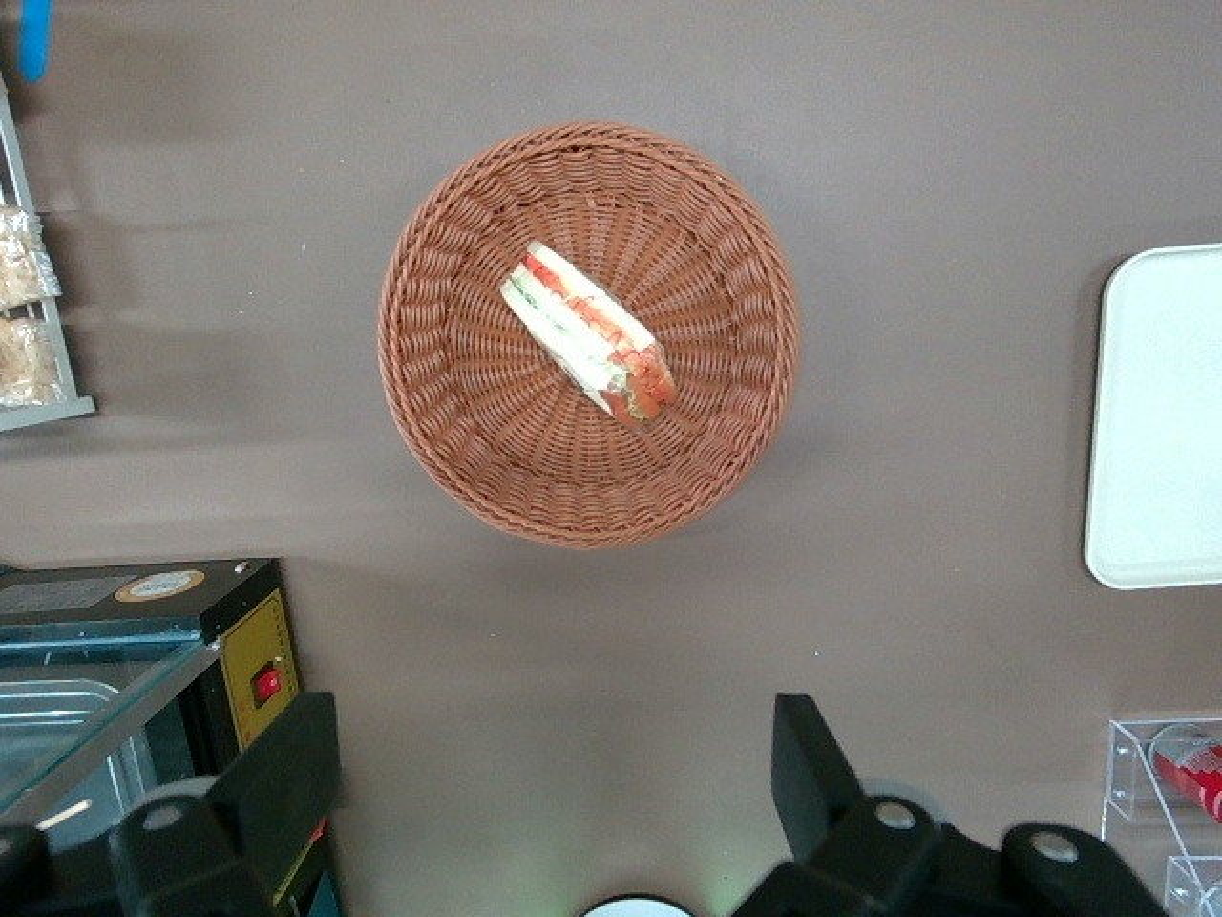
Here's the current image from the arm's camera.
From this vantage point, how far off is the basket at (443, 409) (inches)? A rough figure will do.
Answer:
22in.
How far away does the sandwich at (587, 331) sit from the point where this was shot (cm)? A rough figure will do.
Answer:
46cm.
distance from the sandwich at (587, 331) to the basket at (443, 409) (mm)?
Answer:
153mm.
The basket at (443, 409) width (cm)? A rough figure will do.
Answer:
29cm.
